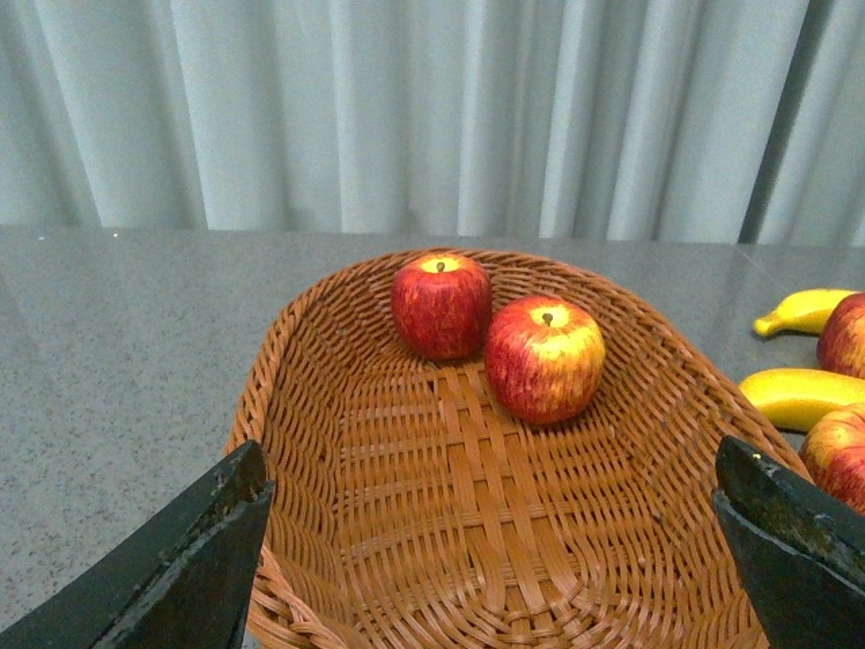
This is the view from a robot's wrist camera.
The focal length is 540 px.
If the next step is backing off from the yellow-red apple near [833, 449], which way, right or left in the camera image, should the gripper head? Left.
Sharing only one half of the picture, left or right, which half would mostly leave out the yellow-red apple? Left.
